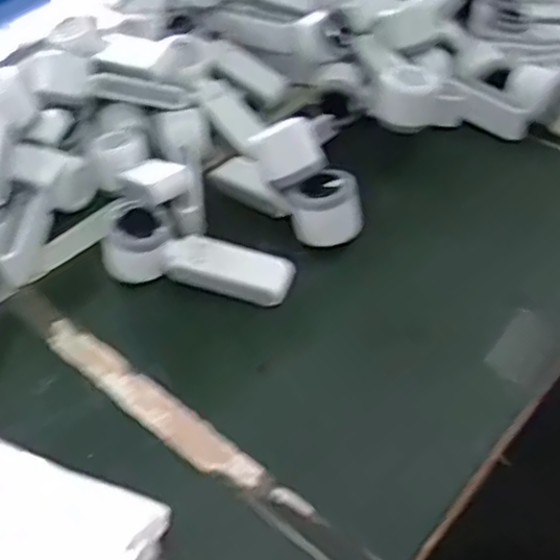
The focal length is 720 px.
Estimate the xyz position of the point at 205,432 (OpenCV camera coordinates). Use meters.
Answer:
(-0.055, 0.113, 0.544)

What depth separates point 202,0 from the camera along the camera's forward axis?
849 millimetres

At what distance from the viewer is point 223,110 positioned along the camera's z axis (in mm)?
774

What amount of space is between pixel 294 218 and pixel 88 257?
0.20 m

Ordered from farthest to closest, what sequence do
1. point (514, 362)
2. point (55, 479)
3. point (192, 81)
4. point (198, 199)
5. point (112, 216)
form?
point (192, 81), point (198, 199), point (112, 216), point (514, 362), point (55, 479)

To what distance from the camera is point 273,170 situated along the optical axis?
2.263ft

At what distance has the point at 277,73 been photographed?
856 millimetres

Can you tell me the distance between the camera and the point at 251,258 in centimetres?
64.0

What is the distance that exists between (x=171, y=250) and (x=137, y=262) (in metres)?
0.03

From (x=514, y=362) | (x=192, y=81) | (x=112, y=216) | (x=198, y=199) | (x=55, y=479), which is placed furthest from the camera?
(x=192, y=81)

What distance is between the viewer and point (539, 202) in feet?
2.60

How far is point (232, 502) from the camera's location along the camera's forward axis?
508mm

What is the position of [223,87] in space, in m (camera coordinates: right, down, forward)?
(-0.063, -0.215, 0.792)

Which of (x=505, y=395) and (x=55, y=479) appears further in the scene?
(x=505, y=395)

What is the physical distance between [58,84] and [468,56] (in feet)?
1.58

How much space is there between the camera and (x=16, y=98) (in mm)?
714

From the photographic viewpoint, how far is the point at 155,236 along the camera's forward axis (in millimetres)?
629

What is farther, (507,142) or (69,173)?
(507,142)

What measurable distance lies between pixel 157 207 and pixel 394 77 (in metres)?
0.30

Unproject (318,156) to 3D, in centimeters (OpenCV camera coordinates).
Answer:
(3.6, -11.7, 68.1)

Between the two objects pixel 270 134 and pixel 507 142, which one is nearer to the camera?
pixel 270 134

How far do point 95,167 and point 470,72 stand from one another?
446mm

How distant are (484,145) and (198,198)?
0.34m
